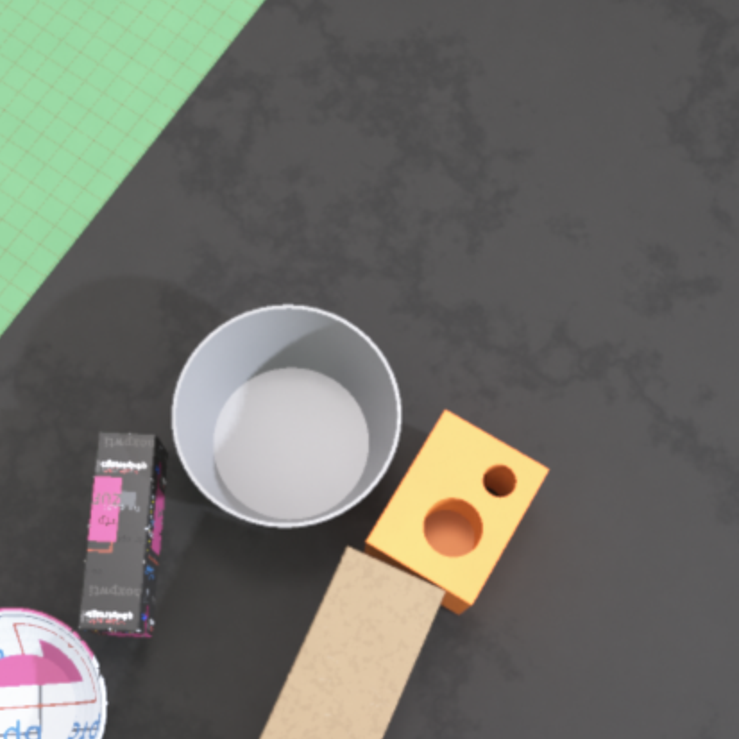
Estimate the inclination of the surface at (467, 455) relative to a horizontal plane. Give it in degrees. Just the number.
0
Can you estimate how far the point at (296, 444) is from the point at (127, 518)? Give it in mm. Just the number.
110
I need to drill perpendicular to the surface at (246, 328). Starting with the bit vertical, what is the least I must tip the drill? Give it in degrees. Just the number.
80
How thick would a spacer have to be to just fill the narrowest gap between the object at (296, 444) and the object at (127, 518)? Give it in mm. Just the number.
16
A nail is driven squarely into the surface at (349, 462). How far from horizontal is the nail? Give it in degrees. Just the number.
90
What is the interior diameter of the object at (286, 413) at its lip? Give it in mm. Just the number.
117
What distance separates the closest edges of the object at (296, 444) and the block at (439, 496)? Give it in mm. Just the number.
11
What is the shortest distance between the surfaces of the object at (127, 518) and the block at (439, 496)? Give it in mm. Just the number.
117
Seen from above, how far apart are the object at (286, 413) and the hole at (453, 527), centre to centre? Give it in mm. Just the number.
105
